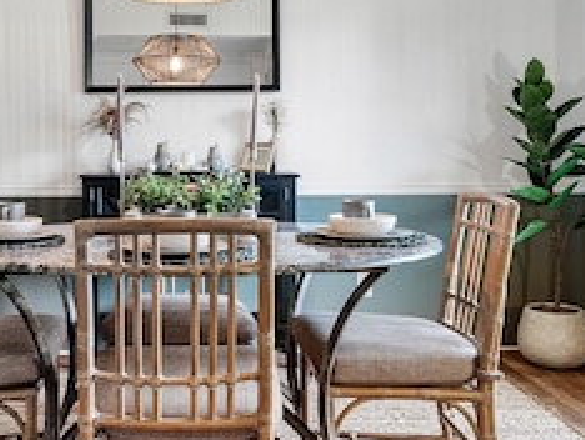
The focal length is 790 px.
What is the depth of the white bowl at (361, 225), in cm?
221.1
